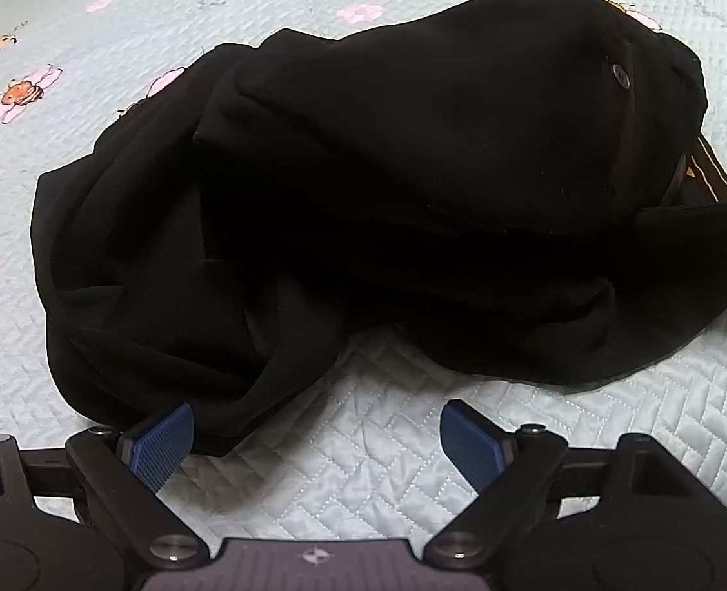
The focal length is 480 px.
1. Camera-to-point at (17, 235) range?
~0.371 metres
2. Taking depth into account, what's the distance between the point at (529, 93) and the point at (17, 235)?
~0.444 metres
3. What depth does the camera see the point at (149, 511) at?
~0.070 metres
4. From the camera's point of view, which is nearer: the point at (714, 384) or the point at (430, 4)?
the point at (714, 384)
5. How far is the point at (684, 230) to the point at (149, 511)?
~0.296 metres
